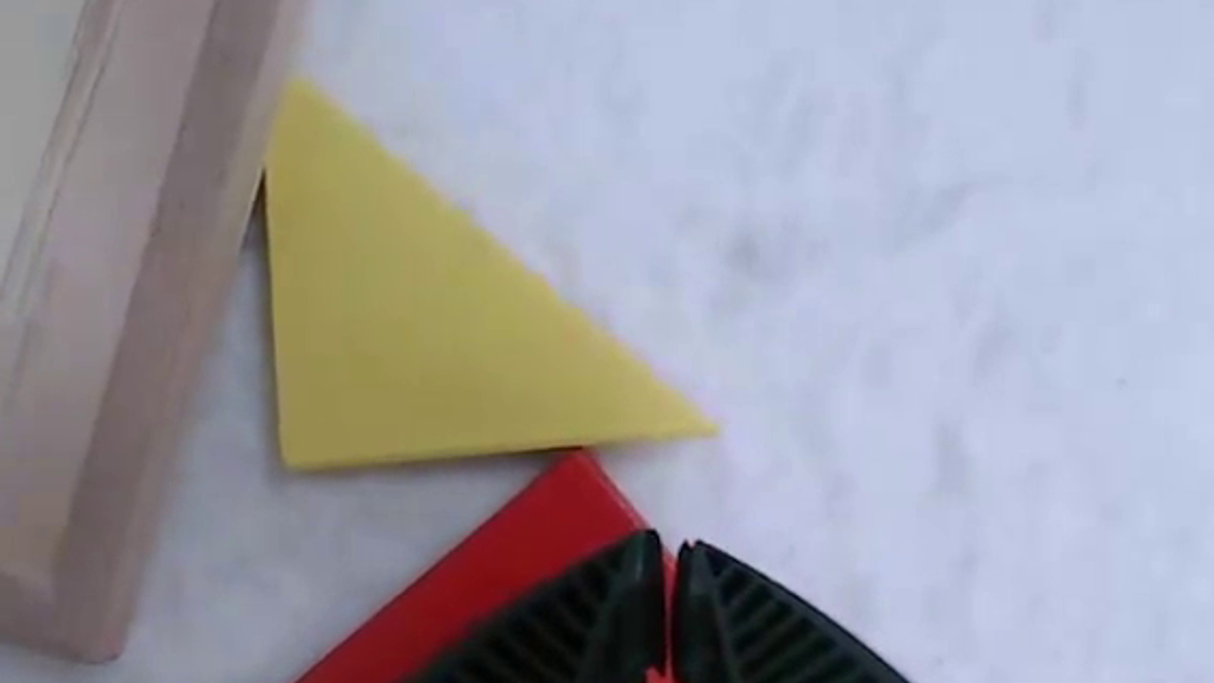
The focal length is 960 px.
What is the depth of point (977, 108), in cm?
16.3
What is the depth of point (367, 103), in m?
0.163
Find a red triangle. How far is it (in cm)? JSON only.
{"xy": [568, 514], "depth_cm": 15.3}
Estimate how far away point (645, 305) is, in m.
0.161
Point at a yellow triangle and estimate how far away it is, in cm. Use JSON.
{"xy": [425, 347], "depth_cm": 15.4}
